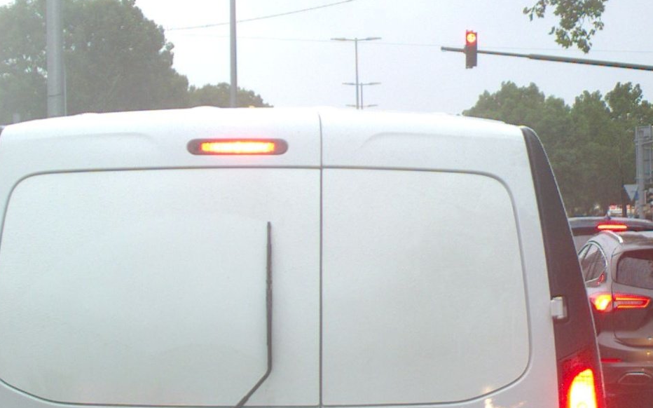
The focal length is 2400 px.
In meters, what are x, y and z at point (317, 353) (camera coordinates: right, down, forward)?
(-0.02, 0.34, 5.47)

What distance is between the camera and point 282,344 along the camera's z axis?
5489 mm

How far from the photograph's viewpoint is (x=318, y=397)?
5457mm

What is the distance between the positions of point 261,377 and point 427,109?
717 millimetres

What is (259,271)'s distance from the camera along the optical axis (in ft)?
18.1

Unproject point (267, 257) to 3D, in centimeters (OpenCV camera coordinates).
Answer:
(-13, 12, 550)

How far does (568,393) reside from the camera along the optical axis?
18.1 feet

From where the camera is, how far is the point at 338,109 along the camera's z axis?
18.1 ft

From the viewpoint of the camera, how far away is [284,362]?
5.47 metres

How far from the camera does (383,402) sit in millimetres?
5473

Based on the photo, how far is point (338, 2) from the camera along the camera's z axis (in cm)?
547

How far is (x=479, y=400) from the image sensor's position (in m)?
5.50

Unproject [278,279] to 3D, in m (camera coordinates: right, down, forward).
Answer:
(-0.11, 0.17, 5.49)

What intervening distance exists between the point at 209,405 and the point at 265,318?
0.23 metres
